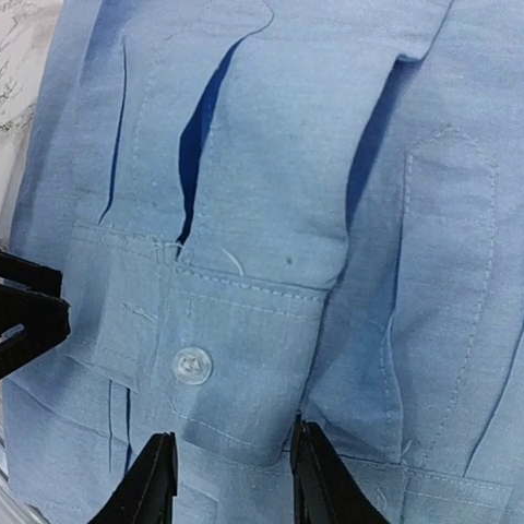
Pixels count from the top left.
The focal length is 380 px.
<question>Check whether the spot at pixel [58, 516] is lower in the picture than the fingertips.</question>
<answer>yes</answer>
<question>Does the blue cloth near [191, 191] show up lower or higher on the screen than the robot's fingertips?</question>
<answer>higher</answer>
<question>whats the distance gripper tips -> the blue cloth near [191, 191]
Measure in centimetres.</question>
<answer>7.9</answer>
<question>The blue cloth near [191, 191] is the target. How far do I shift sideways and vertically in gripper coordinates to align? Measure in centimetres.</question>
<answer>1.0 to the left, 5.4 up</answer>
